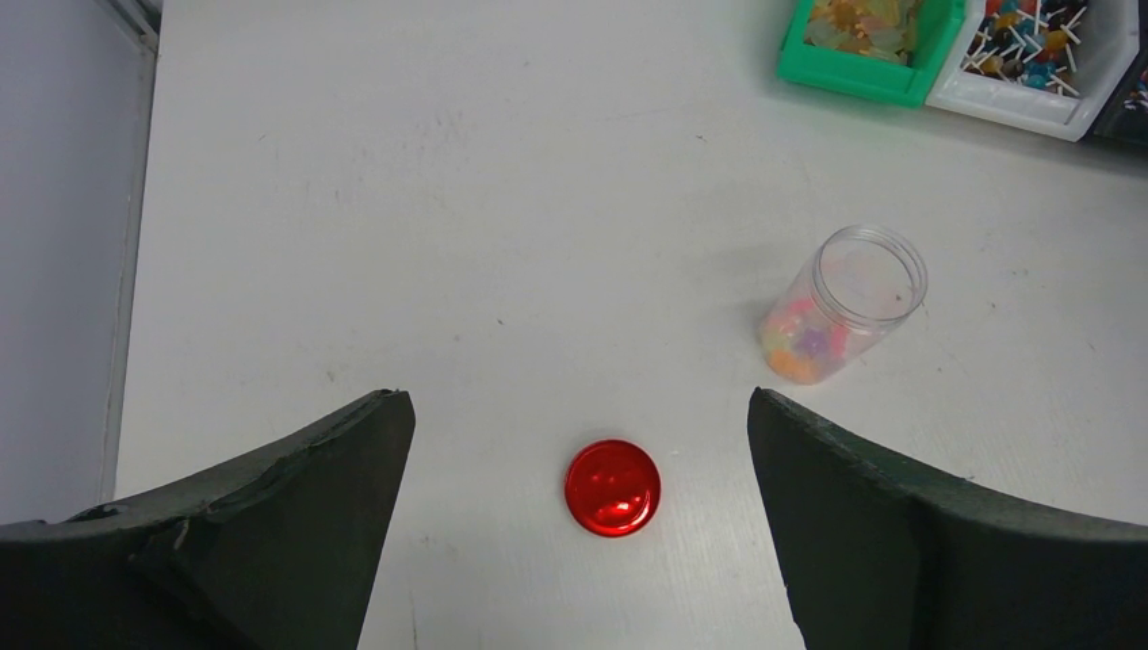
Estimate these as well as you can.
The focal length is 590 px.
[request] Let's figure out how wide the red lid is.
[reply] 63 mm, roughly.
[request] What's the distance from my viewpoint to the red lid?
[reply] Its depth is about 396 mm.
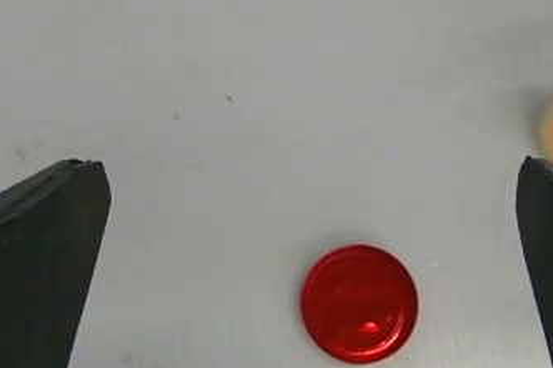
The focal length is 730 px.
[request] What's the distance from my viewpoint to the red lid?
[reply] Its depth is about 404 mm.
